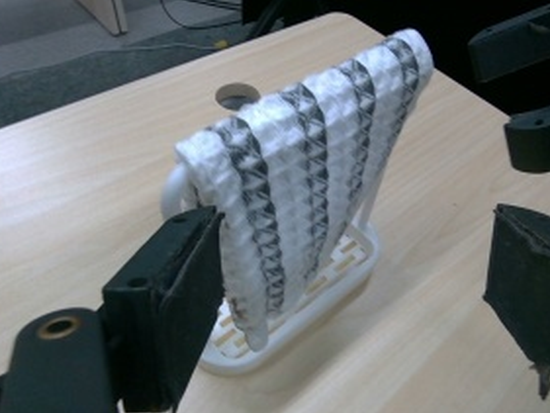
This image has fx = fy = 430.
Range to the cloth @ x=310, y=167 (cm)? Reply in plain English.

Along the camera's viewing axis, the cloth @ x=310, y=167 is 18.2 centimetres out.

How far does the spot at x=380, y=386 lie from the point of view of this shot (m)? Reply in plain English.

In this image, the depth of the spot at x=380, y=386 is roughly 0.292 metres.

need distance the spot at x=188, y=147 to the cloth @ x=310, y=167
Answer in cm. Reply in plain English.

Straight-line distance, the spot at x=188, y=147 to the cloth @ x=310, y=167: 5.5 centimetres.

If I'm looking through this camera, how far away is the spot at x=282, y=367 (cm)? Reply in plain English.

The distance from the camera to the spot at x=282, y=367 is 29.8 centimetres.

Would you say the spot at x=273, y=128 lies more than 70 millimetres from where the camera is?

yes

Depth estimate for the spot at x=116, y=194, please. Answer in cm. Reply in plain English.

The distance between the lens and the spot at x=116, y=194 is 38.4 centimetres.

